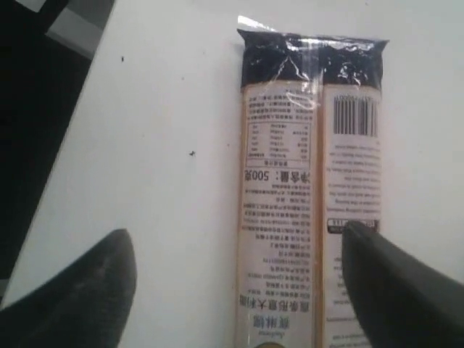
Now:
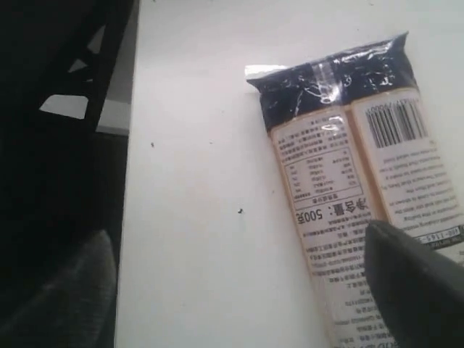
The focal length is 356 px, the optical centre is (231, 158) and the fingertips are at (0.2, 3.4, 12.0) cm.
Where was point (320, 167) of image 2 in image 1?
[281, 133]
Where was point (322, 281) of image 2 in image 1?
[250, 235]
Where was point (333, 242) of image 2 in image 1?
[270, 204]
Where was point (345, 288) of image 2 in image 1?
[267, 247]
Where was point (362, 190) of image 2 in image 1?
[309, 165]
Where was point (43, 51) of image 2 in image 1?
out of view
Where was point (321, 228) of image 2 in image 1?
[264, 188]
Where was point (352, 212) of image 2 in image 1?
[295, 182]
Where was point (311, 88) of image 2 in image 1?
[295, 59]
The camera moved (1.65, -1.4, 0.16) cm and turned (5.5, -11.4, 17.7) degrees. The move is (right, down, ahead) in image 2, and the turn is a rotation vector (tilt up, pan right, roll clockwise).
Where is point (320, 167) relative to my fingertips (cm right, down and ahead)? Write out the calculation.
Same point in image 1: (281, 133)
Lens distortion: small
Without the rotation = (281, 133) rotated by (-5.5, 11.4, -17.7) degrees = (350, 141)
Disparity in x = 350 - 320 = 30 px
Pixels from centre = 350 - 231 = 119 px
Depth = (focal length * move right - pixels from centre * move ahead) / disparity = (356 * 1.65 - 119 * 0.16) / 30 = (587.4 - 19.04) / 30 = 568.36 / 30 = 18.9 cm
Right of the camera = (x - centre x) * depth / focal length = (320 - 231) * 18.9 / 356 = 4.7 cm
Down from the camera = (y - centre y) * depth / focal length = (167 - 158) * 18.9 / 356 = 0.5 cm
Offset = (right, down, depth) - fingertips = (4.7, 0.5, 18.9) - (0.2, 3.4, 12.0) = (4.5, -2.9, 6.9) cm
Would the fingertips close on that exact spot? no
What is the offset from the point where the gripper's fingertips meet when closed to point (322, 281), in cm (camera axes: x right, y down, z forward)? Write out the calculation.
Same point in image 1: (250, 235)
Lens distortion: small
Without the rotation = (250, 235) rotated by (-5.5, 11.4, -17.7) degrees = (353, 253)
Disparity in x = 353 - 322 = 31 px
Pixels from centre = 353 - 231 = 122 px
Depth = (focal length * move right - pixels from centre * move ahead) / disparity = (356 * 1.65 - 122 * 0.16) / 31 = (587.4 - 19.52) / 31 = 567.88 / 31 = 18.3 cm
Right of the camera = (x - centre x) * depth / focal length = (322 - 231) * 18.3 / 356 = 4.7 cm
Down from the camera = (y - centre y) * depth / focal length = (281 - 158) * 18.3 / 356 = 6.3 cm
Offset = (right, down, depth) - fingertips = (4.7, 6.3, 18.3) - (0.2, 3.4, 12.0) = (4.5, 2.9, 6.3) cm
Would the fingertips close on that exact spot? no
